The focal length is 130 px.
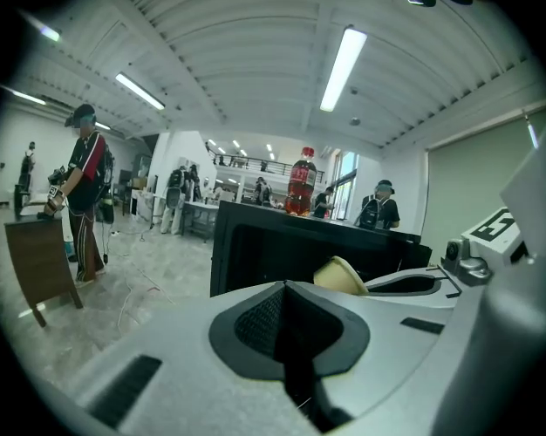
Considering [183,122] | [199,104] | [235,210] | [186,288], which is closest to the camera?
[235,210]

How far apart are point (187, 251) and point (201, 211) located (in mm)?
983

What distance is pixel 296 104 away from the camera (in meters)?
1.791

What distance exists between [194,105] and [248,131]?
1.316 metres

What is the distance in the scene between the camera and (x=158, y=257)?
1.597m

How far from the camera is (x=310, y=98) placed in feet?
5.038

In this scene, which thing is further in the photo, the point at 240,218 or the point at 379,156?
the point at 379,156

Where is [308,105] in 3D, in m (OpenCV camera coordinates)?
(0.525, -1.716, 1.601)

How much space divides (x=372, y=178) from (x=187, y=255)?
4.113 m

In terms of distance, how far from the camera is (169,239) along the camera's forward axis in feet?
7.623

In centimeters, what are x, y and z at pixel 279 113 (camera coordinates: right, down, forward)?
(11.1, -202.1, 214.6)

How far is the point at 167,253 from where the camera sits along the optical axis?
1.806 meters

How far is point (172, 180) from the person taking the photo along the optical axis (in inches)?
103.44

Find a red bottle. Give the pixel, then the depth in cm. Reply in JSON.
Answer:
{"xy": [300, 181], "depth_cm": 26.9}

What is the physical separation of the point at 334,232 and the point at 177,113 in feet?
13.415

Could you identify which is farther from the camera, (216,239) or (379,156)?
(379,156)

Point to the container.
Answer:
(342, 275)

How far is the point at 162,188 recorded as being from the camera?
3028 mm

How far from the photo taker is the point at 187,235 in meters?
2.790
